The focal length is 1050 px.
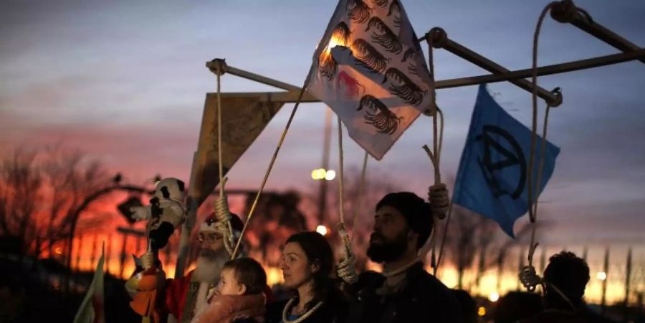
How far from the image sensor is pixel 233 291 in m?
5.22

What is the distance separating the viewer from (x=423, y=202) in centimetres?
459

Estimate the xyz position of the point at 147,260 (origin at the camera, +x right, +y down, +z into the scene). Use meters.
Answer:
(-1.14, 0.65, 6.86)

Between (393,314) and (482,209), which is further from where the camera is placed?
(482,209)

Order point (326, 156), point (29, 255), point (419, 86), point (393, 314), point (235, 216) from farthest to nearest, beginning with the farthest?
1. point (29, 255)
2. point (326, 156)
3. point (235, 216)
4. point (419, 86)
5. point (393, 314)

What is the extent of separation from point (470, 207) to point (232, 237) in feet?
4.62

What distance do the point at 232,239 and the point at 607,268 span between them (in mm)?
12875

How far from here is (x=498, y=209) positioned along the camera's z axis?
19.8ft

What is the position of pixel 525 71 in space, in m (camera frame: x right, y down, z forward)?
(1.06, -0.47, 5.48)

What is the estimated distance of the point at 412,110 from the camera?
5281mm

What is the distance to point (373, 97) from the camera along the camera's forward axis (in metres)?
5.28

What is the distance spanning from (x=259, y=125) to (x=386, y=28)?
1967 mm

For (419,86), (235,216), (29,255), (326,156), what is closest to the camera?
(419,86)

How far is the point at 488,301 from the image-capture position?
21.5 m

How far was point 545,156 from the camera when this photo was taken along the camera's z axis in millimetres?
6105

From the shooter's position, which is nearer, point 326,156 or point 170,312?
point 170,312

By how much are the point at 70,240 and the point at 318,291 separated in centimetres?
1450

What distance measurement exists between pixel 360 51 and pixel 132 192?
54.3 ft

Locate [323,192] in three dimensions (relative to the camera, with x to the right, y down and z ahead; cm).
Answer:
(2, 65, 2188)

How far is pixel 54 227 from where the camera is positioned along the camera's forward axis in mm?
26922

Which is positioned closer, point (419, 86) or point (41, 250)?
point (419, 86)

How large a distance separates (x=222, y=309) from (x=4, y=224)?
76.3 ft

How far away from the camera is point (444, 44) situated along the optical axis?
545 cm
